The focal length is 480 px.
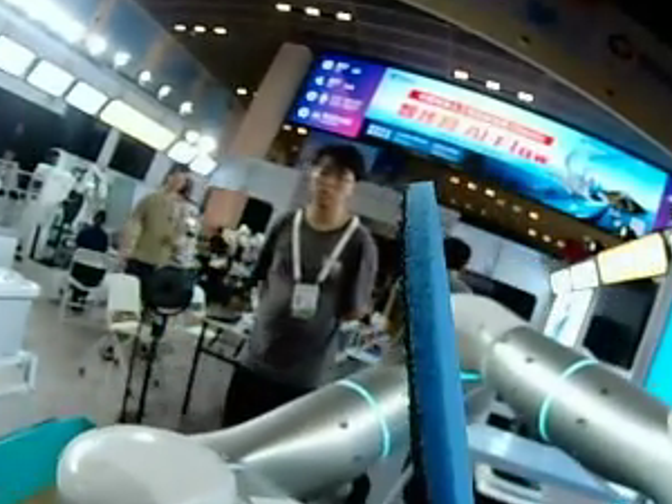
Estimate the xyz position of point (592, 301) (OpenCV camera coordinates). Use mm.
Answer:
(3454, 580, 5748)

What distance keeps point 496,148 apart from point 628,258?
95.64 inches

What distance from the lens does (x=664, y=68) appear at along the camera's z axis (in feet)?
14.821

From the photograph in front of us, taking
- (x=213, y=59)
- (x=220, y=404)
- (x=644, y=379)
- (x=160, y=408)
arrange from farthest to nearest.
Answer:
(x=213, y=59) > (x=220, y=404) > (x=160, y=408) > (x=644, y=379)

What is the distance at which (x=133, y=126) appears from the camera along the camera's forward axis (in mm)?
6866

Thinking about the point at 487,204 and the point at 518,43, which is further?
the point at 487,204

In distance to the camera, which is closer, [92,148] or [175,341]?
[175,341]

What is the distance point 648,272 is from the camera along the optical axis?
490.5 centimetres

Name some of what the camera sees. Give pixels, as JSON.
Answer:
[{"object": "insole", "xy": [440, 395]}]

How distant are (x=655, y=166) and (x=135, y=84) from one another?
7.964 m

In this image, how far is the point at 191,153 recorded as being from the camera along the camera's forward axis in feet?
24.958

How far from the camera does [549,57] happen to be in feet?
15.681

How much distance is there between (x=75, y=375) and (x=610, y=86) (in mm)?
6011

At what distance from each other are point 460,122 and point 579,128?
5.620ft

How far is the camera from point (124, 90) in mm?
6780

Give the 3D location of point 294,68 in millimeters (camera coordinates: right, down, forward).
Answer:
(-814, -2983, 7334)

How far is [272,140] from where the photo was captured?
24.144 ft

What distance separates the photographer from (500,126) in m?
6.450
